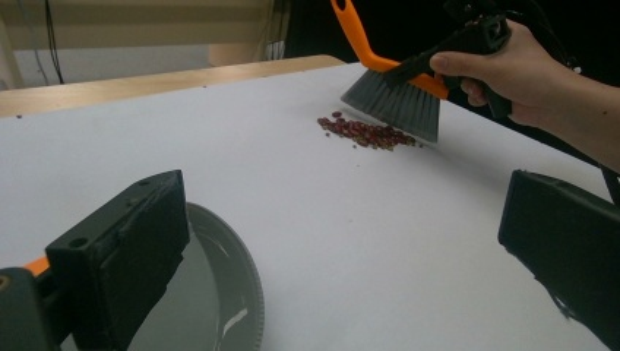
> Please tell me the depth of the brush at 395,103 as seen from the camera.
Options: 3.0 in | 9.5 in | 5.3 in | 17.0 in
17.0 in
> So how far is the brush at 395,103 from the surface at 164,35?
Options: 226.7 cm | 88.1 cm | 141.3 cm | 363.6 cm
141.3 cm
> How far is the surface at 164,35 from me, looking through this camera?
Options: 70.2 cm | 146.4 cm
146.4 cm
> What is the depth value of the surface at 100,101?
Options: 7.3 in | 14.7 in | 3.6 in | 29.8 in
14.7 in
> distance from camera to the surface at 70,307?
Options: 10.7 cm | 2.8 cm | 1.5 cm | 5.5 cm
5.5 cm
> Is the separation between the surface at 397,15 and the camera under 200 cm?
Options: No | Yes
Yes
